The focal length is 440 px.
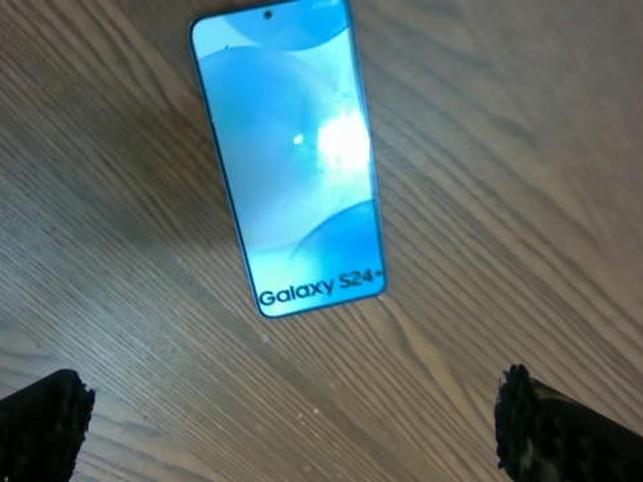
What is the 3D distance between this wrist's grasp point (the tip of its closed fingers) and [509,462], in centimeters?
4.9

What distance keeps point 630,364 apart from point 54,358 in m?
0.374

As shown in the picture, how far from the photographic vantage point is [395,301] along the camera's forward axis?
262mm

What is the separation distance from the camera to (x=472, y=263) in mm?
262

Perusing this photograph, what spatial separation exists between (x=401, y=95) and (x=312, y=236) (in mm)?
84

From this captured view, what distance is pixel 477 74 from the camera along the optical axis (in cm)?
22.5

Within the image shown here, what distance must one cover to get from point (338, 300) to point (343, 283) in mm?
11

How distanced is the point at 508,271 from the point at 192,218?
18.8 centimetres

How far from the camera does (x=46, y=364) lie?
240mm

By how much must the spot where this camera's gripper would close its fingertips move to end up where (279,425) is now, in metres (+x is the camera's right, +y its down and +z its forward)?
(-0.022, 0.086, 0.185)

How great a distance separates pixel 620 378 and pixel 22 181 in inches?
15.50

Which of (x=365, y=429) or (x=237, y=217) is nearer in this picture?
(x=237, y=217)

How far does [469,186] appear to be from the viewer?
245mm

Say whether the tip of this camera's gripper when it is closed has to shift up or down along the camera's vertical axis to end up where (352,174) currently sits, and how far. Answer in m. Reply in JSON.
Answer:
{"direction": "up", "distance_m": 0.067}

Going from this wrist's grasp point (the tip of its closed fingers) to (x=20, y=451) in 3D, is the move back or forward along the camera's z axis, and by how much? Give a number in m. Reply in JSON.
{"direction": "back", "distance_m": 0.022}

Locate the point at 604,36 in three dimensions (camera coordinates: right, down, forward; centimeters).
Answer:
(14.6, -10.5, 23.0)

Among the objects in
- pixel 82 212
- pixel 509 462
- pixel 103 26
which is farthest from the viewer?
pixel 82 212

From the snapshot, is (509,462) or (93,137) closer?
(509,462)

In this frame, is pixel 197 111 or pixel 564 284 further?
pixel 564 284

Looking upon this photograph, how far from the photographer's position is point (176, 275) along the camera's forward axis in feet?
0.772

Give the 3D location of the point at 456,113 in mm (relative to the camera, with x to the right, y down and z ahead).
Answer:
(70, -67, 230)

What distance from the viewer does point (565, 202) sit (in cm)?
25.9

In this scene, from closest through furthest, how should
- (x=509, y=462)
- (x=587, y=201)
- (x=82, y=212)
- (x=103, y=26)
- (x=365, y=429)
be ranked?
1. (x=509, y=462)
2. (x=103, y=26)
3. (x=82, y=212)
4. (x=587, y=201)
5. (x=365, y=429)

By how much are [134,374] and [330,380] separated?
119 millimetres

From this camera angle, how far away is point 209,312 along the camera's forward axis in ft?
0.807

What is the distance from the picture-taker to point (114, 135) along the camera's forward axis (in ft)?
0.677

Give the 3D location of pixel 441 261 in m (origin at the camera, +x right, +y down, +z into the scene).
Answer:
(0.070, 0.012, 0.258)
